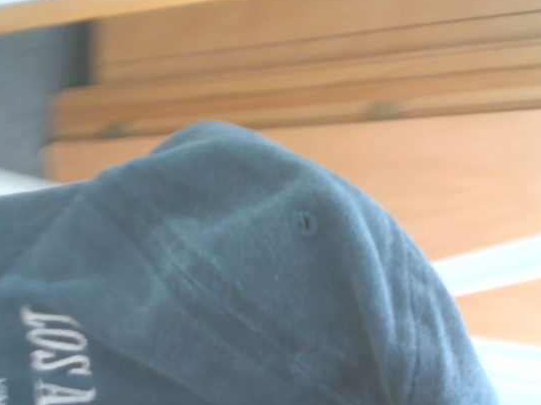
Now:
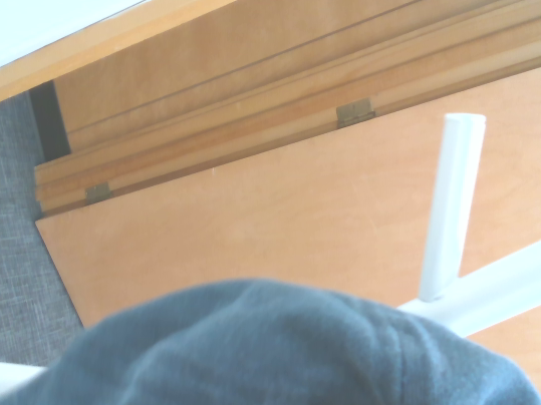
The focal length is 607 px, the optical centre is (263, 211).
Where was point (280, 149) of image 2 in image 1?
[306, 128]
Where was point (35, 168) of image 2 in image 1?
[59, 91]
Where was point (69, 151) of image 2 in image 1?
[94, 83]
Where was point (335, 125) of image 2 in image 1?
[362, 118]
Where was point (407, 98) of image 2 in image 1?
[436, 108]
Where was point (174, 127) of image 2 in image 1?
[206, 83]
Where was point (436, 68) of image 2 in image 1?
[470, 86]
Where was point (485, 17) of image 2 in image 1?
[526, 50]
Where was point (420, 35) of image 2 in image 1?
[462, 52]
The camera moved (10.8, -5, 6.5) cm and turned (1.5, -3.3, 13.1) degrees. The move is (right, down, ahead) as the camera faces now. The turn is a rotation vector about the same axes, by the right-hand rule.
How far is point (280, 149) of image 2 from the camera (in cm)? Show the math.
In image 1: (306, 128)
Lens distortion: small
Corrected for the turn = (306, 128) rotated by (-1.5, 3.3, -13.1) degrees = (323, 132)
Shift in x = 323 − 280 = 43 px
Pixels from centre = 323 − 263 = 60 px
Depth = (focal length × move right − pixels from centre × move ahead) ÷ shift = (607 × 10.8 − 60 × 6.5) ÷ 43 = (6555.6 − 390) ÷ 43 = 6165.6 ÷ 43 = 143.4 cm
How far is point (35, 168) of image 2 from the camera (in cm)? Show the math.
In image 1: (59, 91)
Lens distortion: small
Corrected for the turn = (59, 91) rotated by (-1.5, 3.3, -13.1) degrees = (78, 154)
Shift in x = 78 − 35 = 43 px
Pixels from centre = 78 − 263 = -185 px
Depth = (focal length × move right − pixels from centre × move ahead) ÷ shift = (607 × 10.8 − (-185) × 6.5) ÷ 43 = (6555.6 − (-1202.5)) ÷ 43 = 7758.1 ÷ 43 = 180.4 cm
